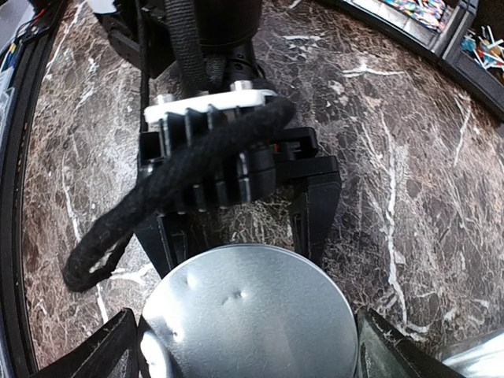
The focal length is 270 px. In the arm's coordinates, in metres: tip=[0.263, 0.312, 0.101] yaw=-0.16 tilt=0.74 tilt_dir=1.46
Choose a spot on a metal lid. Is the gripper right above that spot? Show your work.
Metal lid: at (244, 310)
Spot straight below the gripper: (245, 326)
Offset right in the image ≈ 0.000 m
Offset up in the image ≈ 0.007 m
Image right, in the arm's axes = (cos(yaw), sin(yaw)) = (cos(-0.16), sin(-0.16)) = (0.987, -0.159)
Image up, in the arm's axes = (-sin(yaw), cos(yaw)) = (0.159, 0.987)
Move = offset right * image right + offset up * image up = 0.000 * (0.987, -0.159) + 0.007 * (0.159, 0.987) = (0.001, 0.007) m
Target = tip + move = (0.263, 0.312) + (0.001, 0.007) = (0.264, 0.319) m
Distance to move = sqrt(0.001^2 + 0.007^2) = 0.007 m
Lined up (within 0.02 m)? 0.007 < 0.02, so yes
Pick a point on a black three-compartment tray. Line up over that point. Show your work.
Black three-compartment tray: at (438, 46)
Spot straight below the gripper: (245, 326)
Offset right in the image ≈ 0.186 m
Offset up in the image ≈ 0.207 m
Image right, in the arm's axes = (cos(yaw), sin(yaw)) = (cos(-0.16), sin(-0.16)) = (0.987, -0.159)
Image up, in the arm's axes = (-sin(yaw), cos(yaw)) = (0.159, 0.987)
Move = offset right * image right + offset up * image up = 0.186 * (0.987, -0.159) + 0.207 * (0.159, 0.987) = (0.216, 0.175) m
Target = tip + move = (0.263, 0.312) + (0.216, 0.175) = (0.479, 0.487) m
Distance to move = sqrt(0.216^2 + 0.175^2) = 0.278 m
Already lined up (within 0.02 m)? 0.278 >= 0.02, so no
